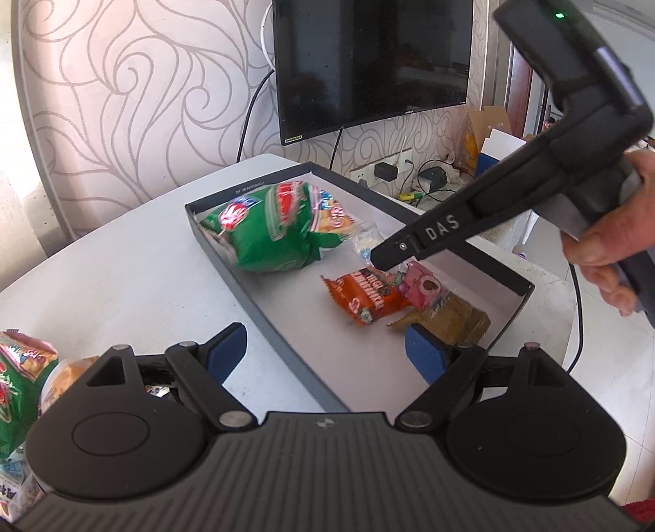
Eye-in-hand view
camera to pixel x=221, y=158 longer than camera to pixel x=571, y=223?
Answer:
Yes.
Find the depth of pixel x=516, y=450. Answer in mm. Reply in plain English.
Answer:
I'd estimate 44 mm.
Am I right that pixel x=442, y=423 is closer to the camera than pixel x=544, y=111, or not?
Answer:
Yes.
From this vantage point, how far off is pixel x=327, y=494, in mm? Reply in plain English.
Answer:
Depth: 40 mm.
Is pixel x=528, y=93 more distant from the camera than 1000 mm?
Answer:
Yes.
